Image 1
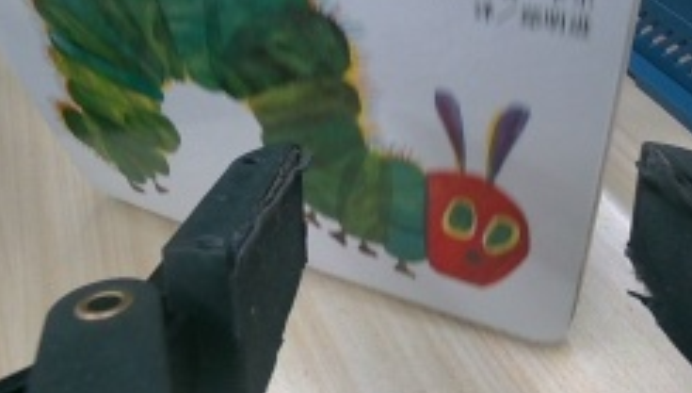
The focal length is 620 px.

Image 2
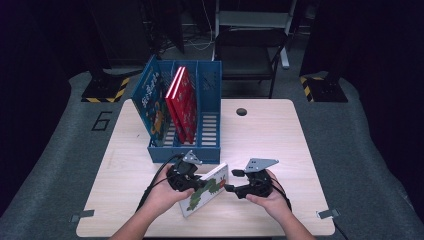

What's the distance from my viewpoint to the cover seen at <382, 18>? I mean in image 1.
11.6cm
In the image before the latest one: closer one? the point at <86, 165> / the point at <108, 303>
the point at <108, 303>
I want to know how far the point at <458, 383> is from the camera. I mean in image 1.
17.5cm
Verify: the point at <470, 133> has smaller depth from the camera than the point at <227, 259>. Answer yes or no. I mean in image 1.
no
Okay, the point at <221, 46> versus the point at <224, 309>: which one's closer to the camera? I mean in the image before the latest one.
the point at <224, 309>
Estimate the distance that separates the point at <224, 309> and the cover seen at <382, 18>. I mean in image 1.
6.8cm
